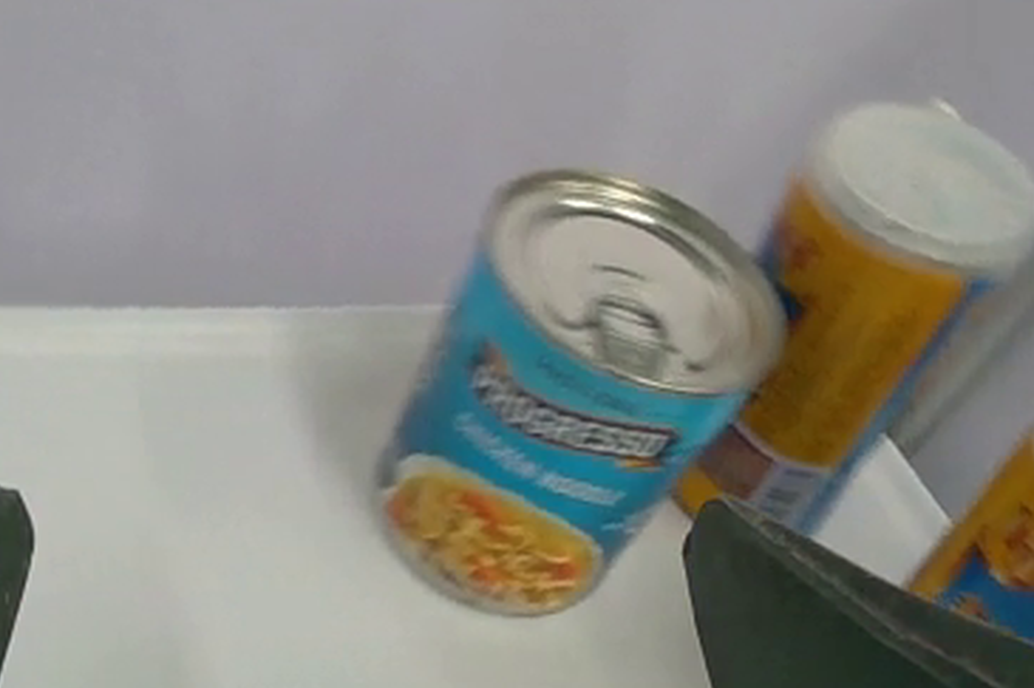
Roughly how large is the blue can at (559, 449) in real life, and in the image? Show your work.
True size ~ 13.5 cm
Edge pixels: (489, 611), (671, 196)
Size in pixels = sqrt((671 - 489)**2 + (611 - 196)**2) = 453 px
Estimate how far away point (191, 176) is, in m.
0.523
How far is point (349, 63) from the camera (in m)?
0.505
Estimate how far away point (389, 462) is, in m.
0.351
